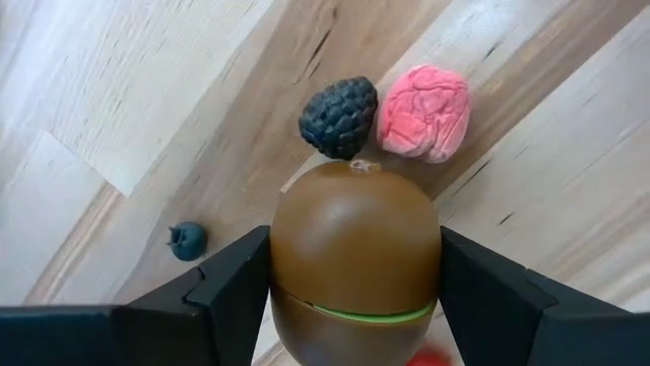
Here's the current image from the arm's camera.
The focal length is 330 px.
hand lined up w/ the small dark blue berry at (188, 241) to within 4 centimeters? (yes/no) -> no
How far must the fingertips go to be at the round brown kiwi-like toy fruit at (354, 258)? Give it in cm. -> 2.3 centimeters away.
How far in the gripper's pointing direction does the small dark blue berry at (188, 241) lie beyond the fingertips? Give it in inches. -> Estimated 0.6 inches.
